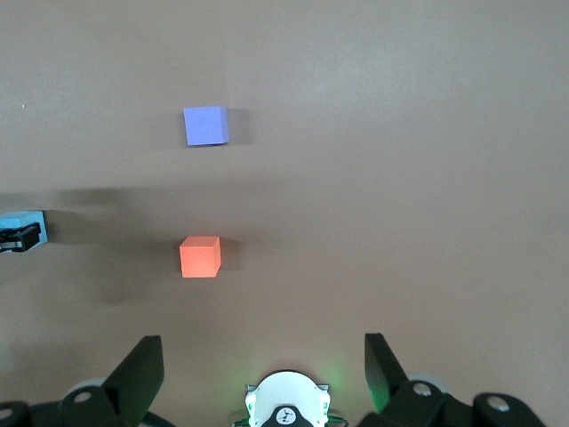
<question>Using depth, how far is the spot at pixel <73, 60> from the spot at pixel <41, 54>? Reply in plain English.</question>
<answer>As the crow flies, the spot at pixel <73, 60> to the spot at pixel <41, 54> is 5.5 cm.</answer>
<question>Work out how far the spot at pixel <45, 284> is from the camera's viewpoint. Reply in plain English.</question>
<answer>From the look of it, the spot at pixel <45, 284> is 71.2 cm from the camera.</answer>
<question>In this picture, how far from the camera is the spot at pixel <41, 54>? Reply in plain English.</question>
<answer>The camera sees the spot at pixel <41, 54> at a depth of 59.4 cm.</answer>
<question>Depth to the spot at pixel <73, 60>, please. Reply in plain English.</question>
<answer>From where the picture was taken, the spot at pixel <73, 60> is about 59.6 cm away.</answer>
